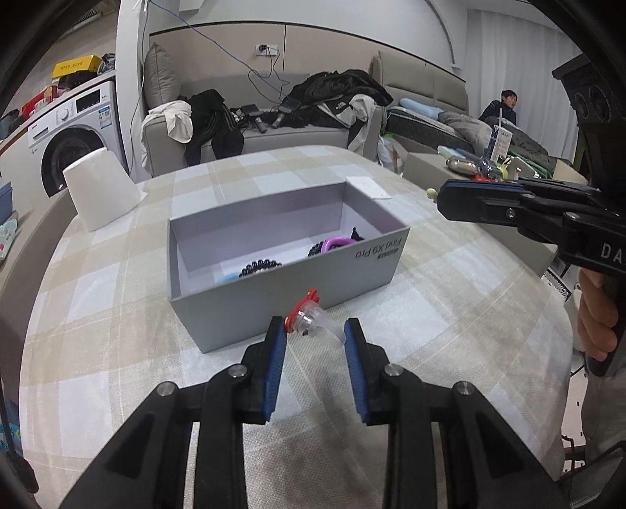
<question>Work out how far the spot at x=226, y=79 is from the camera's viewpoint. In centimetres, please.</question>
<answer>Depth: 118.1 centimetres.</answer>
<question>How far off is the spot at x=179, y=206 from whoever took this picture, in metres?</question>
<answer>0.323 metres, roughly.</answer>
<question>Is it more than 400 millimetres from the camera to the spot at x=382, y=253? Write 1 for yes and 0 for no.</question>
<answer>0</answer>
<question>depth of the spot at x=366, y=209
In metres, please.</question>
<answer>I'd estimate 0.227 metres.</answer>
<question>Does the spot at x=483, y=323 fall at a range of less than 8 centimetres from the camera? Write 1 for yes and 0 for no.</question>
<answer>0</answer>
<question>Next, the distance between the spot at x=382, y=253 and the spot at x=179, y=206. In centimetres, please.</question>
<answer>30.6 centimetres or so.</answer>
